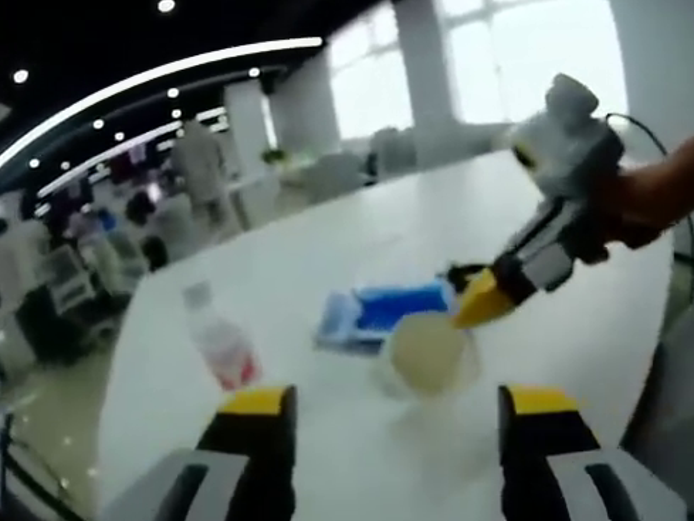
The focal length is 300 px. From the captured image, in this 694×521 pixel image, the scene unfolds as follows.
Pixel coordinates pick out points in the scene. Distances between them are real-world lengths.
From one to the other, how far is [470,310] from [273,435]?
158 millimetres

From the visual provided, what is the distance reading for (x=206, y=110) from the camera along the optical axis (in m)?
5.11

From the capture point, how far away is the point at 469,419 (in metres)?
0.25

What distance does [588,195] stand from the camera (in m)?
0.15

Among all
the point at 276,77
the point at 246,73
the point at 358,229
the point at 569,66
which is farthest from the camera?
the point at 276,77

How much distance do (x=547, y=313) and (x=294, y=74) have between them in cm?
633.3

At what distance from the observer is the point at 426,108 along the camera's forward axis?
3.03m

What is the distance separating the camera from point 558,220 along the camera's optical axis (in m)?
0.16

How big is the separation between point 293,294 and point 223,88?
586.0cm

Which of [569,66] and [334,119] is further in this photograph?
[334,119]

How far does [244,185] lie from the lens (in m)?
3.07

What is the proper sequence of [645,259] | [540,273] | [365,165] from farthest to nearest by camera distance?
[365,165], [645,259], [540,273]

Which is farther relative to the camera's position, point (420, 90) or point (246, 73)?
point (246, 73)

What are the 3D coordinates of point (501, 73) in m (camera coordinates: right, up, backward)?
(1.330, 1.726, -2.089)

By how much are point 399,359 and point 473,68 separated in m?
3.09

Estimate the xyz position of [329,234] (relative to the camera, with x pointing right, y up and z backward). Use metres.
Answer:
(-0.048, 0.072, -0.849)

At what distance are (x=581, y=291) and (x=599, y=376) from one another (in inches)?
7.00

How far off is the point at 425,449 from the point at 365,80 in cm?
441.0

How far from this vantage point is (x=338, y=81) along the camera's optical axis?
4.23 metres

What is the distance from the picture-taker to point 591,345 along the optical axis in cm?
26.6

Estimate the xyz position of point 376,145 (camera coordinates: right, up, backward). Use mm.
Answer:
(265, 1114, -2775)

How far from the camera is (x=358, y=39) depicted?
3.47 m

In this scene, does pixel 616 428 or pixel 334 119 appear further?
pixel 334 119
